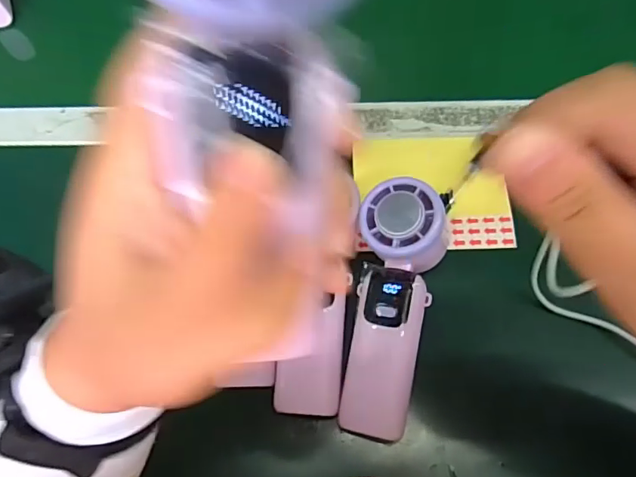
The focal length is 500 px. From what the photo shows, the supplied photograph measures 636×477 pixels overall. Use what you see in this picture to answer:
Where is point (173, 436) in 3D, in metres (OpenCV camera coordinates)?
(-0.099, 0.136, 0.344)

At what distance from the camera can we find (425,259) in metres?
0.350

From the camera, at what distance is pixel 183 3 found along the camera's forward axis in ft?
0.302

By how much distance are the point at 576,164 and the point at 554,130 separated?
0.010m

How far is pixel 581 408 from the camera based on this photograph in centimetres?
38.6

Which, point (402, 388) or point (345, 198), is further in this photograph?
point (402, 388)

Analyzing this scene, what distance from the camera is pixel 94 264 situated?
13.7cm

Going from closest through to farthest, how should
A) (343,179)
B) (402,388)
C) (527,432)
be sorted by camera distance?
(343,179), (402,388), (527,432)

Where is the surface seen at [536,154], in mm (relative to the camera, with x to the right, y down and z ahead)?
(57, -22, 130)

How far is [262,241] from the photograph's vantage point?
125mm

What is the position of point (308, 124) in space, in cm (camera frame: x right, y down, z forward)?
(-0.2, -2.8, 12.3)

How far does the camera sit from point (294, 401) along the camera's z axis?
0.326 metres

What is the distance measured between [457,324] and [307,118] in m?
0.386

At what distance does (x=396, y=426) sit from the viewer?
0.313m

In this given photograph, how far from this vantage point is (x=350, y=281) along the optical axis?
349 mm

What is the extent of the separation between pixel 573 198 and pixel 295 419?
0.259 meters

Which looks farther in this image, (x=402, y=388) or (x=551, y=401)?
(x=551, y=401)

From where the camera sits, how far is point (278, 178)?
123mm

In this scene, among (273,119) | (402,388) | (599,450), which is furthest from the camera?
(599,450)

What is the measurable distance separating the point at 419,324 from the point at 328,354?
2.48 inches

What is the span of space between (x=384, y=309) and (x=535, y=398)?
18.7 centimetres

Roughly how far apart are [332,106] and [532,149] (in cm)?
5.3
